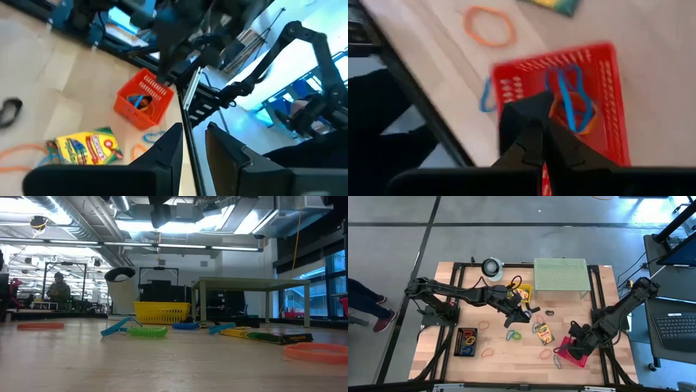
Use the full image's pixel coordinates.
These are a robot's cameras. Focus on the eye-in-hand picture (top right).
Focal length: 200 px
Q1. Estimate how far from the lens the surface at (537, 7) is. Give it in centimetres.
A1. Looks like 21.9 centimetres.

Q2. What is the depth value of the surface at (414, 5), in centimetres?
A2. 27.5 centimetres or so.

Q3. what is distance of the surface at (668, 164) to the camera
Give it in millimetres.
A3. It's roughly 203 millimetres from the lens.

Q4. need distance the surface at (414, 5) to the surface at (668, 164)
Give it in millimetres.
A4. Roughly 374 millimetres.

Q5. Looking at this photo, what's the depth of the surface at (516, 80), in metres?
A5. 0.227 metres.

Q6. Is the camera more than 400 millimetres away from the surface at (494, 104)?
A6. no

